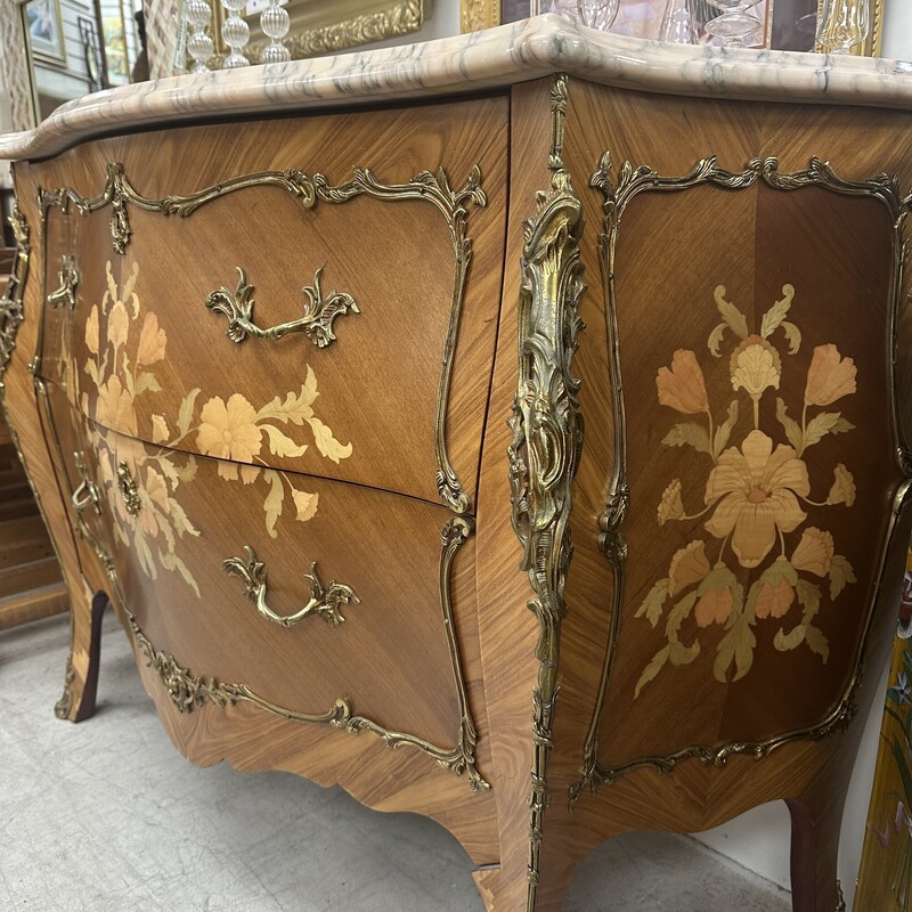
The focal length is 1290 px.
Q1. Depth to the lower drawer seen at 296,589, please. Answer in metres. No need to be exact.
A1. 1.4

Q2. Depth to the spot at 407,545, please. Answer in metres. No need to be exact.
A2. 1.3

Q3. Depth to the flower inlay on side panel seen at 749,497, please. Answer in metres. No need to be exact.
A3. 1.3

